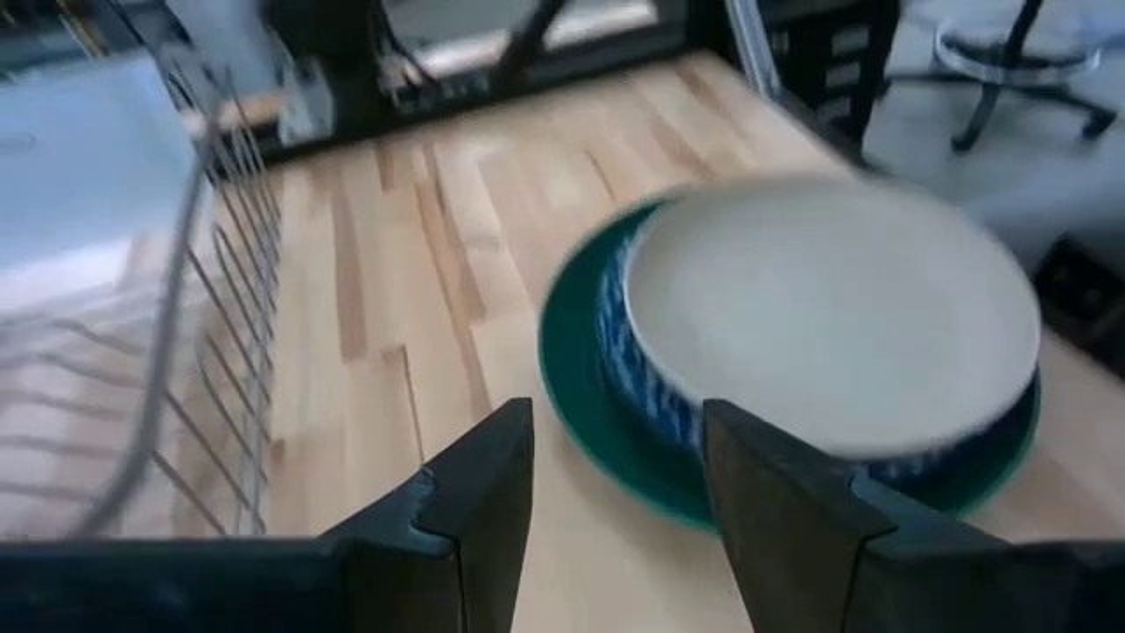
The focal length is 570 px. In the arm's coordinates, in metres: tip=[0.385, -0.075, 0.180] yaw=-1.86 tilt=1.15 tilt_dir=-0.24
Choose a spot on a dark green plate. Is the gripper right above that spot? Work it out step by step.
Dark green plate: pixel (654, 468)
Spot straight below the gripper: below the image
Error right in the image ≈ 0.013 m
Error up in the image ≈ 0.076 m
Image right, in the arm's axes = (cos(yaw), sin(yaw)) = (cos(-1.86), sin(-1.86)) = (-0.285, -0.958)
Image up, in the arm's axes = (-sin(yaw), cos(yaw)) = (0.958, -0.285)
Move = error right × image right + error up × image up = 0.013 × (-0.285, -0.958) + 0.076 × (0.958, -0.285) = (0.069, -0.034) m
Goal = tip + move = (0.385, -0.075) + (0.069, -0.034) = (0.454, -0.109) m
Length of the move = √(0.069² + (-0.034)²) = 0.077 m
Lined up (within 0.02 m)? 0.077 ≥ 0.02, so no
